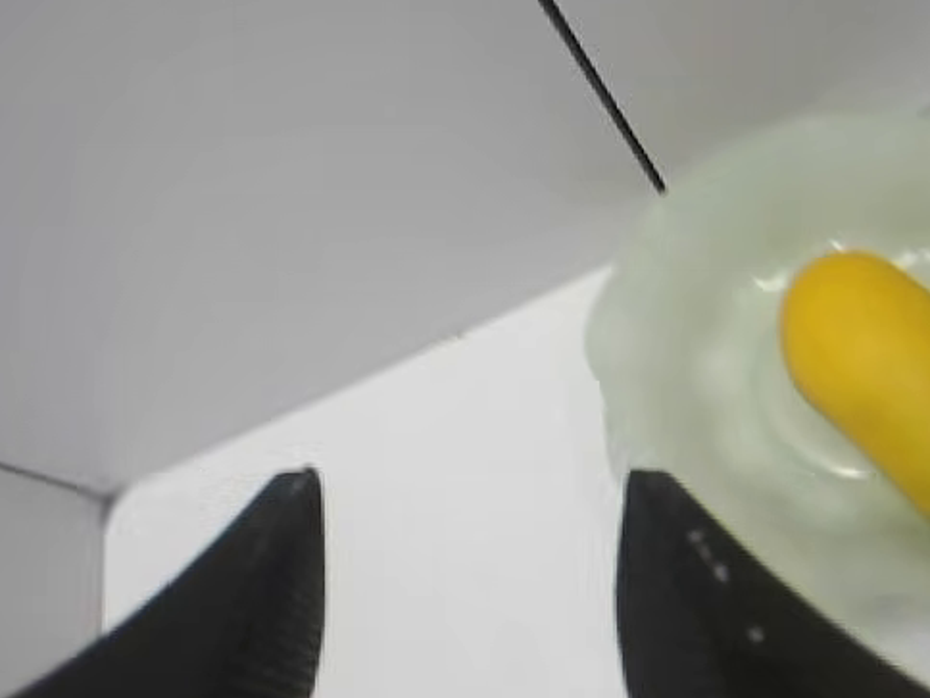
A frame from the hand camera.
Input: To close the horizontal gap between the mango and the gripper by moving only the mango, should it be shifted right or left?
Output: left
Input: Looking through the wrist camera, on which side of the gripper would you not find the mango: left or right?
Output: left
